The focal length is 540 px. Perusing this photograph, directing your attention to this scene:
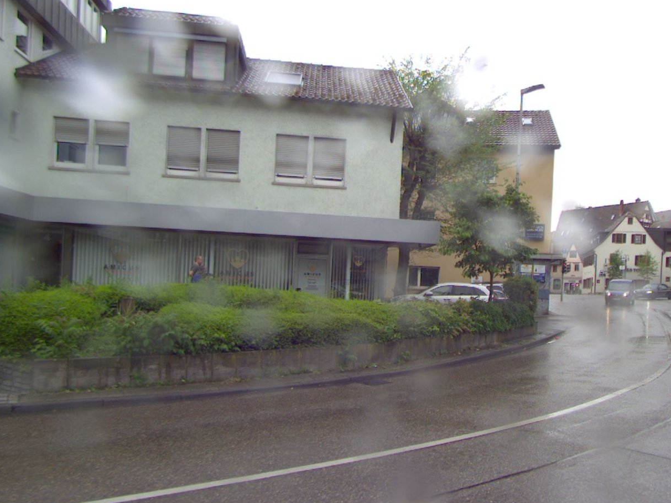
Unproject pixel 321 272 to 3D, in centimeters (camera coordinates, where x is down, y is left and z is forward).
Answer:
(66, 45, 1792)

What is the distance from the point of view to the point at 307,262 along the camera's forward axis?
1787cm

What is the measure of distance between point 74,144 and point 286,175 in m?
8.83

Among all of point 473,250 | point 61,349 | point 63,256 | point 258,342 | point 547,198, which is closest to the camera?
point 61,349

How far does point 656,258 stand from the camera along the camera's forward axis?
72.7m

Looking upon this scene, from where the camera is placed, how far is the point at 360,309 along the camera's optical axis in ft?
36.9

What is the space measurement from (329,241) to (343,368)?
758 centimetres

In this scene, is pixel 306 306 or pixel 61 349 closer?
pixel 61 349

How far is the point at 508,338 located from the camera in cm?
1487

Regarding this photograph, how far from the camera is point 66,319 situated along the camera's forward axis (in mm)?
7892

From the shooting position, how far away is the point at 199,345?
28.6ft

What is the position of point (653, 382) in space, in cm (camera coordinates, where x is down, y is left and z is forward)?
(213, -539, 877)

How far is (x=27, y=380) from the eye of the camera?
7.55m

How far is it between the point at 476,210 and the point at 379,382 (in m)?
6.24

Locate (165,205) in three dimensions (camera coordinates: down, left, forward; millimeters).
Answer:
(-1247, 4856, 16182)

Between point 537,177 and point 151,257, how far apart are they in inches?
805

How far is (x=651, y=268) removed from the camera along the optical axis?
239 ft

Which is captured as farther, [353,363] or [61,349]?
[353,363]

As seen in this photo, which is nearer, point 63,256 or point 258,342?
point 258,342

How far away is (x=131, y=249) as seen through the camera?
55.9 ft

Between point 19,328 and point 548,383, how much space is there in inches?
316

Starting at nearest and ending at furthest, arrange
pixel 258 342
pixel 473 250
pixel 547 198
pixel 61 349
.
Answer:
1. pixel 61 349
2. pixel 258 342
3. pixel 473 250
4. pixel 547 198

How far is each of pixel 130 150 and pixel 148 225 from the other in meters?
2.23
